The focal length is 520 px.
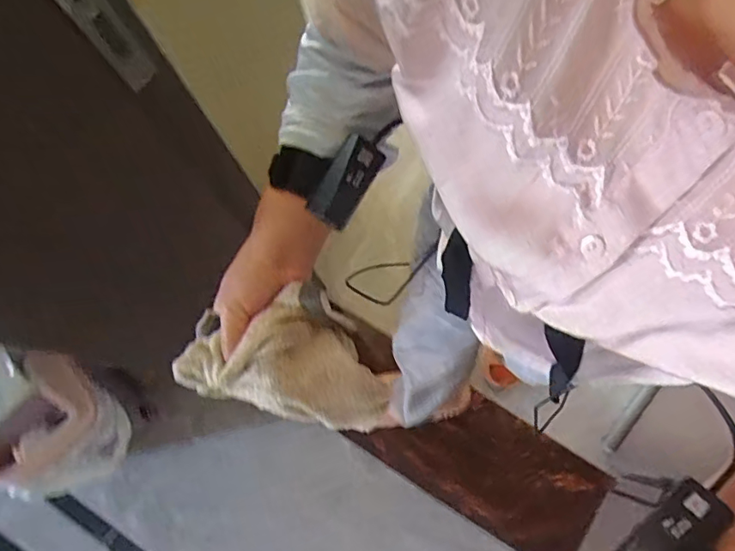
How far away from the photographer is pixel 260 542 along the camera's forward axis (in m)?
1.197

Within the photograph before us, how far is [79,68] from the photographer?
1.522 feet

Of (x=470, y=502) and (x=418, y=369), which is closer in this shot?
(x=418, y=369)

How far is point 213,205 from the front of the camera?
75.5 cm

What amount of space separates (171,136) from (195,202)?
0.148m

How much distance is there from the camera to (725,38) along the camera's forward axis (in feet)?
0.535

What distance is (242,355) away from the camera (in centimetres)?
40.7

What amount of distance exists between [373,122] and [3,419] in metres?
0.924

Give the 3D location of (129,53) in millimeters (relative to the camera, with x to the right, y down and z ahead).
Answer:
(-199, -186, 456)

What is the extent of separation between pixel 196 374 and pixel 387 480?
0.912 meters

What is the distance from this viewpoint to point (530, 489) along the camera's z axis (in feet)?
3.870

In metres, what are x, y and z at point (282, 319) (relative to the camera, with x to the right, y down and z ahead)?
(-0.065, 0.034, 0.411)

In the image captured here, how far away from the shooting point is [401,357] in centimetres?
94.2

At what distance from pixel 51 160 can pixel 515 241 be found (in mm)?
540

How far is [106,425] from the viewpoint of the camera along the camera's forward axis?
1.055 meters

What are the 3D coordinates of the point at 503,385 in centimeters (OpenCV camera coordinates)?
(32.4, 26.2, 121.7)

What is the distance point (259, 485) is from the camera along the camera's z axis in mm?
1245

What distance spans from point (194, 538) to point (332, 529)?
301mm

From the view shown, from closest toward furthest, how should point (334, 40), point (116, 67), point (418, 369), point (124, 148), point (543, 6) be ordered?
point (543, 6), point (334, 40), point (116, 67), point (124, 148), point (418, 369)

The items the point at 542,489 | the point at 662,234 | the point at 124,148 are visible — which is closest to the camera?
the point at 662,234

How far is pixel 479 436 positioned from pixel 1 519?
1097 millimetres

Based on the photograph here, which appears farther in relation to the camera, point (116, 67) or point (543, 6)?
point (116, 67)

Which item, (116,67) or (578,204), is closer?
(578,204)
